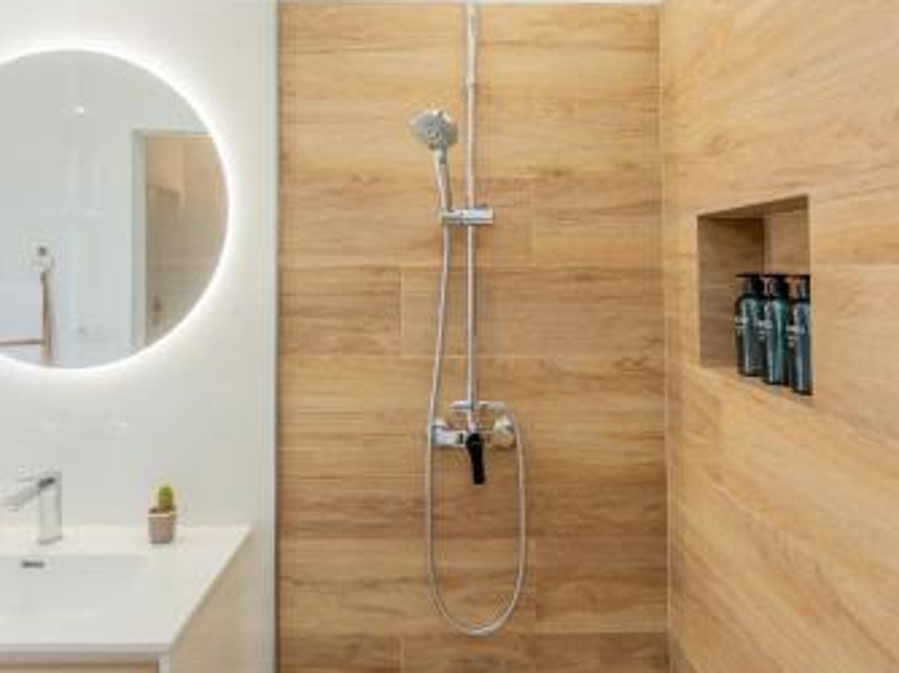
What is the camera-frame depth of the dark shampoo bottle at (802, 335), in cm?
111.9
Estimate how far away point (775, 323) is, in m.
1.205
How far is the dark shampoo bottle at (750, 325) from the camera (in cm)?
130.1
